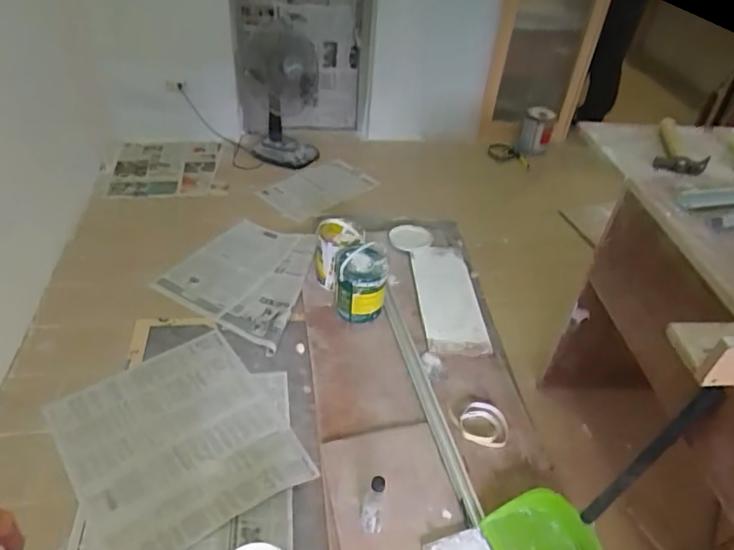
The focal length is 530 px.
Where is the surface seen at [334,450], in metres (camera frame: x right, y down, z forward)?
(-0.089, 0.491, 1.486)

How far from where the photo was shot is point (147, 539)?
1.304m

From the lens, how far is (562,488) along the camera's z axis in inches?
57.96

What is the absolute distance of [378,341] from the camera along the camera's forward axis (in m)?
1.829

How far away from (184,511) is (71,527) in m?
0.282

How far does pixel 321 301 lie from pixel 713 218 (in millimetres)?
1316

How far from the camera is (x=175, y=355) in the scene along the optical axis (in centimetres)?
179.1

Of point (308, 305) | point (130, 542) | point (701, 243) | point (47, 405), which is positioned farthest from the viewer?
point (308, 305)

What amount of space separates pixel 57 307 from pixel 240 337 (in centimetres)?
66.8

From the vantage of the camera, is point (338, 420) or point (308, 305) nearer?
point (338, 420)

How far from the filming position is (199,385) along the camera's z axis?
1.724 m

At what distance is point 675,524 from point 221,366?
4.538ft

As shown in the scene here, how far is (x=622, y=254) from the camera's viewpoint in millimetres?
1355

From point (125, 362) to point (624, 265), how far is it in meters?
1.540

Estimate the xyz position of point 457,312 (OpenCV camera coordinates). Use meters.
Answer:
(0.329, 0.136, 1.931)

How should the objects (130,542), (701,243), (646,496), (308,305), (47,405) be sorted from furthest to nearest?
(308,305) > (47,405) > (646,496) > (130,542) > (701,243)

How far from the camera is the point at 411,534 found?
1.307 m

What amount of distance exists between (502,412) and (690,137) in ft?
3.132

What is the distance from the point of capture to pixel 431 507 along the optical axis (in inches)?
53.79

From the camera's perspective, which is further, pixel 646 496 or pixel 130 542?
pixel 646 496

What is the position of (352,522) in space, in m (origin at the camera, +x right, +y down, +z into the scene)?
(-0.036, 0.626, 1.345)

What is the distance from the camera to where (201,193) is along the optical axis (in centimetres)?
270.1

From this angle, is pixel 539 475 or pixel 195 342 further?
pixel 195 342
